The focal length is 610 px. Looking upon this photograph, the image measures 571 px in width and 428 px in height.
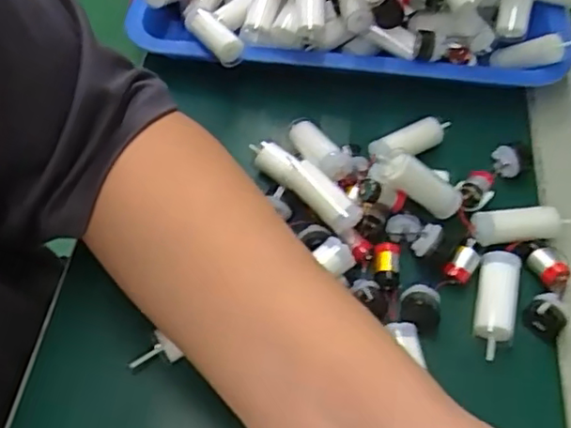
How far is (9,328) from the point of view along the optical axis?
323 mm

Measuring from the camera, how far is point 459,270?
14.79 inches

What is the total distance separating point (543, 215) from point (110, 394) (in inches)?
11.04

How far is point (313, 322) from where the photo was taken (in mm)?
248

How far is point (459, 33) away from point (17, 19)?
0.977 ft

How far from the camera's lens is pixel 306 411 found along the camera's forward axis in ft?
0.752

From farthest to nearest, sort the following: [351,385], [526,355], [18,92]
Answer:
[526,355] > [18,92] > [351,385]

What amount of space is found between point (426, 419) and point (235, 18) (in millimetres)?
346

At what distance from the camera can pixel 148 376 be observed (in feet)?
1.152

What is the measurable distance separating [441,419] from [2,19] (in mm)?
232

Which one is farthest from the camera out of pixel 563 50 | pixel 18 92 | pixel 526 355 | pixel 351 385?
pixel 563 50

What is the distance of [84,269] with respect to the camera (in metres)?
0.344

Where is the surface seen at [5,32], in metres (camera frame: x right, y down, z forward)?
(-0.122, -0.079, 0.251)

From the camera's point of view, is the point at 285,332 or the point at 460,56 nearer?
the point at 285,332

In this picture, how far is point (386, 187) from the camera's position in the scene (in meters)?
0.377

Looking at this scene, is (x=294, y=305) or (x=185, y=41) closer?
(x=294, y=305)

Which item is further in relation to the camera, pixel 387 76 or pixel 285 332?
pixel 387 76

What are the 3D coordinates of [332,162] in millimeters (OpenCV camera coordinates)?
(29, -33, 392)

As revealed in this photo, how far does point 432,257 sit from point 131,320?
0.180 m

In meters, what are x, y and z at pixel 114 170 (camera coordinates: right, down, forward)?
(-0.085, -0.022, 0.298)

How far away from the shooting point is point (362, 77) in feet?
1.489

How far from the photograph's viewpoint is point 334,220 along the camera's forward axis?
368mm

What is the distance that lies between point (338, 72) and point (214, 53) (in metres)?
0.092
